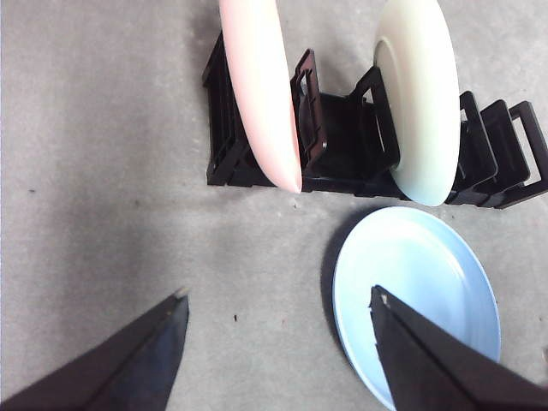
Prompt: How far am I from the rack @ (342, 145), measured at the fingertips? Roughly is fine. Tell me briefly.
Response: The rack @ (342, 145) is 32 cm away.

